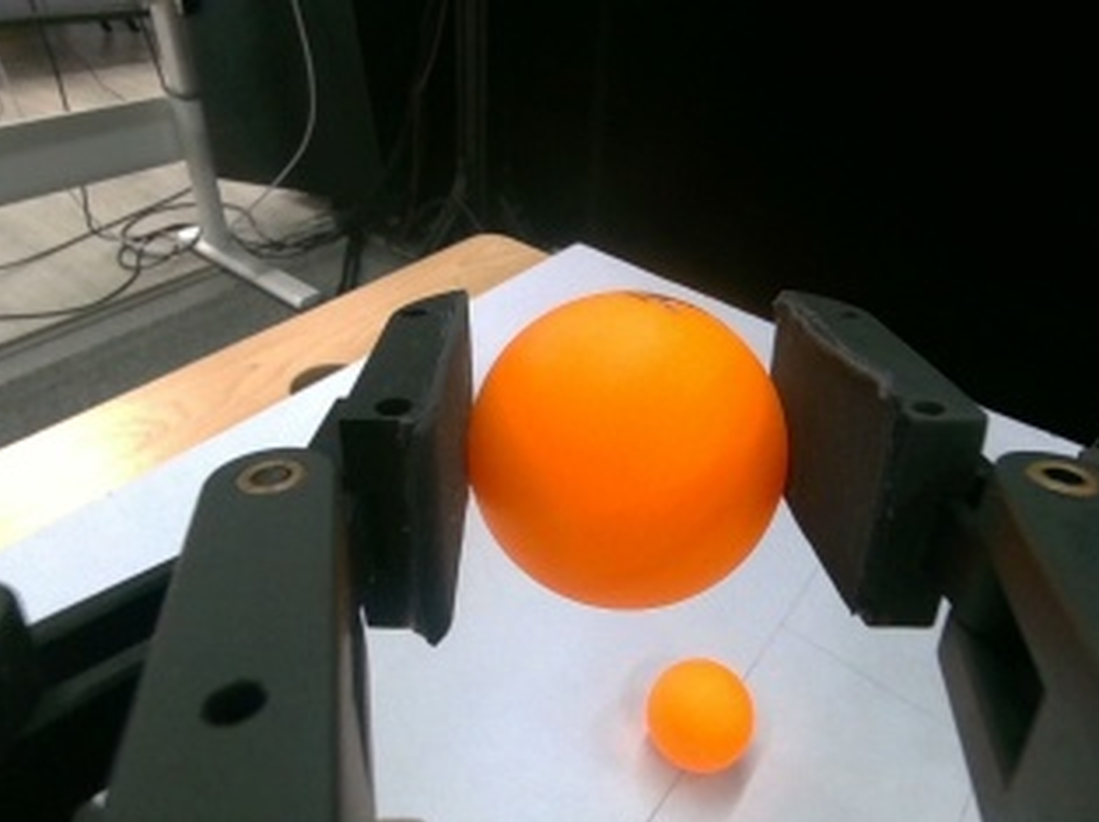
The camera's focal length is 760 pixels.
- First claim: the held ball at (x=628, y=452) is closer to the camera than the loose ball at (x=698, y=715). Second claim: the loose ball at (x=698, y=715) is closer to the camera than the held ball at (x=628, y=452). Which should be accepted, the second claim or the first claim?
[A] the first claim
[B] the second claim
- [A]
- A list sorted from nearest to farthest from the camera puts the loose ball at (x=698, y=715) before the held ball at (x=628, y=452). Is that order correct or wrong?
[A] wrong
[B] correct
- [A]
